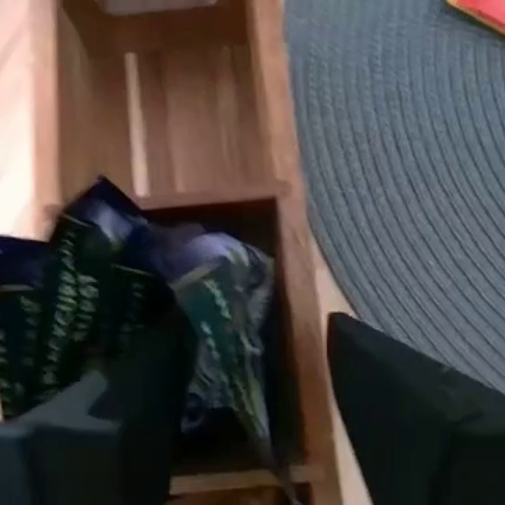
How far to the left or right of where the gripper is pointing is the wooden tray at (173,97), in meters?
0.028 meters left.

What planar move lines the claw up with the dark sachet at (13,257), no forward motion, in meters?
0.053 meters left / 0.023 meters up.

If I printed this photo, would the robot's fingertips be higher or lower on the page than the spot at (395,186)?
Lower.

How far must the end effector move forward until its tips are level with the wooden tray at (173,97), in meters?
0.093 meters.

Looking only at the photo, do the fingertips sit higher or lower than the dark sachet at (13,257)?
Lower.

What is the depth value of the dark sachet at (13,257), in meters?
0.095 meters.

